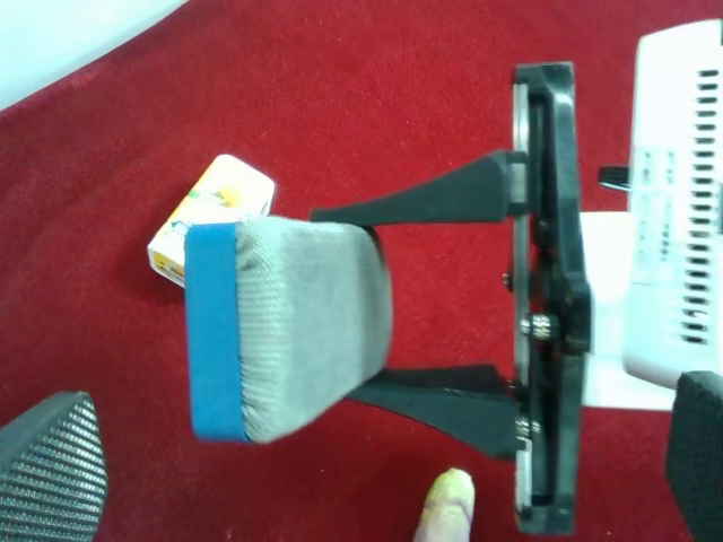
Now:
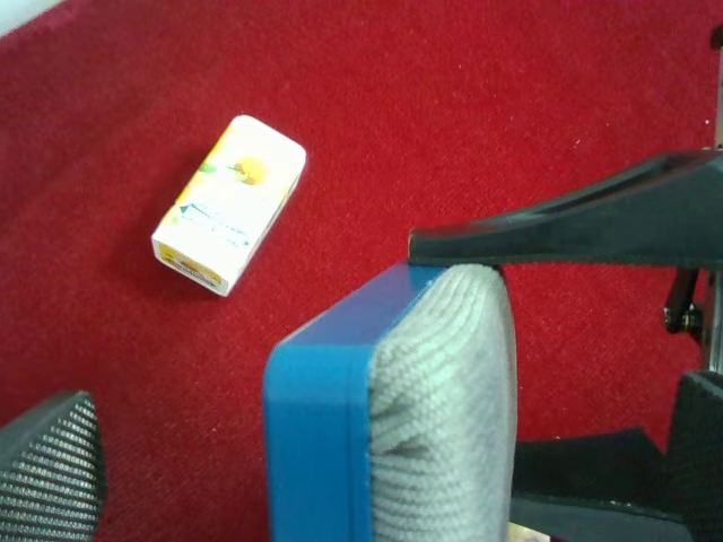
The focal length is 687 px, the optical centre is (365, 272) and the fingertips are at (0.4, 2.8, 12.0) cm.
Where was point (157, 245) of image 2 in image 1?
[152, 254]
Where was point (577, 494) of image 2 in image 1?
[426, 386]
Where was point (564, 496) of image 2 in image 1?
[415, 387]
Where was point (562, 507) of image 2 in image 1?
[414, 395]
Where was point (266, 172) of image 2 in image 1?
[240, 198]
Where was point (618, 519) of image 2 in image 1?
[449, 400]
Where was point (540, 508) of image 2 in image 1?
[400, 396]
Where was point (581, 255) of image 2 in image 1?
[413, 218]
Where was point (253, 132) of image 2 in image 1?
[232, 167]
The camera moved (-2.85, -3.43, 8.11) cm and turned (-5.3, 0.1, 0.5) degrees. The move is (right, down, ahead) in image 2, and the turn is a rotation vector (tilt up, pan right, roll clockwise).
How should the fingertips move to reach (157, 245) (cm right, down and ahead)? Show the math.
In image 1: (152, 254)
Lens distortion: small
With the camera's turn undone = (152, 254) rotated by (5.3, -0.1, -0.5) degrees = (149, 192)
Parallax in y = 192 - 245 = -53 px
Pixels from centre = 192 - 272 = -80 px
Depth = (focal length * move down - pixels from centre * move ahead) / parallax = (687 * (-3.43) - (-80) * 8.11) / (-53) = (-2356.41 - (-648.8)) / (-53) = -1707.61 / (-53) = 32.2 cm
Right of the camera = (x - centre x) * depth / focal length = (157 - 365) * 32.2 / 687 = -9.7 cm
Down from the camera = (y - centre y) * depth / focal length = (245 - 272) * 32.2 / 687 = -1.3 cm
Offset = (right, down, depth) - fingertips = (-9.7, -1.3, 32.2) - (0.4, 2.8, 12.0) = (-10.1, -4.1, 20.2) cm
Between the fingers? no
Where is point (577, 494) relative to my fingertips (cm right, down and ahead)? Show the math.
In image 1: (426, 386)
Lens distortion: small
With the camera's turn undone = (426, 386) rotated by (5.3, -0.1, -0.5) degrees = (425, 321)
Parallax in y = 321 - 494 = -173 px
Pixels from centre = 321 - 272 = 49 px
Depth = (focal length * move down - pixels from centre * move ahead) / parallax = (687 * (-3.43) - 49 * 8.11) / (-173) = (-2356.41 - 397.39) / (-173) = -2753.8 / (-173) = 15.9 cm
Right of the camera = (x - centre x) * depth / focal length = (577 - 365) * 15.9 / 687 = 4.9 cm
Down from the camera = (y - centre y) * depth / focal length = (494 - 272) * 15.9 / 687 = 5.1 cm
Offset = (right, down, depth) - fingertips = (4.9, 5.1, 15.9) - (0.4, 2.8, 12.0) = (4.5, 2.3, 3.9) cm
Between the fingers? no
